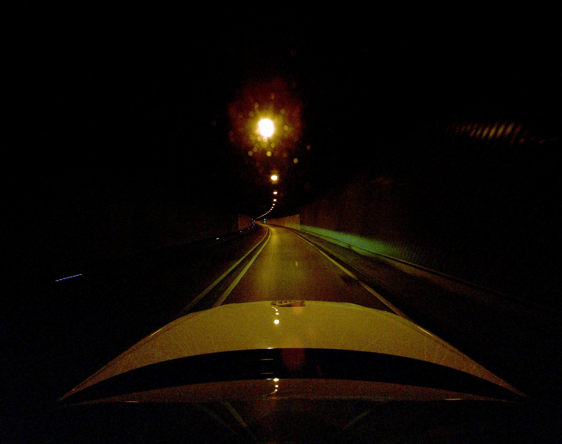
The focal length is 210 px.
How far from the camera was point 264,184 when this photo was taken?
18.9 meters

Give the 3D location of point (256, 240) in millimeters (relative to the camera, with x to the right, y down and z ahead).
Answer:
(-2376, 1618, 17761)

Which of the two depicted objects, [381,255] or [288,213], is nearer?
[381,255]

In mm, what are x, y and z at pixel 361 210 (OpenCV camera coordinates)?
(3212, -408, 8825)

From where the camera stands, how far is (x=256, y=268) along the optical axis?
6.77m

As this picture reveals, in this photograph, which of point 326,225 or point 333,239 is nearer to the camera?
point 333,239

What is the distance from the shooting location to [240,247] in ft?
41.6

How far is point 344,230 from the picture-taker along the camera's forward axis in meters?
11.1

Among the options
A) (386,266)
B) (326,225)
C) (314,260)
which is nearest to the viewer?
(386,266)

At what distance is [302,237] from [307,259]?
36.1ft

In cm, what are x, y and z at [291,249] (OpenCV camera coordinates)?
(37, 152, 1119)

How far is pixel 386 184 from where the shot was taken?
6.65m

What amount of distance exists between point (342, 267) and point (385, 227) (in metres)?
1.86

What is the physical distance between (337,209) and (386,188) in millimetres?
6096

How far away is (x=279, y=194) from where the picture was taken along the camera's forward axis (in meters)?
24.9

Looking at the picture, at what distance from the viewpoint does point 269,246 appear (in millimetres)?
13226

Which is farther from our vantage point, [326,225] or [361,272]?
[326,225]

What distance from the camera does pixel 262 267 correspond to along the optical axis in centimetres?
707

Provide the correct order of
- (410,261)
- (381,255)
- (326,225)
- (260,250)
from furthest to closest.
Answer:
1. (326,225)
2. (260,250)
3. (381,255)
4. (410,261)

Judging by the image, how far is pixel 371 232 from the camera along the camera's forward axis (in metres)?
7.78

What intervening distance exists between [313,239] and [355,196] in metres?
7.20

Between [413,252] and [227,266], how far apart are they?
560 cm

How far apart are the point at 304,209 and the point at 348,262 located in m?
21.2
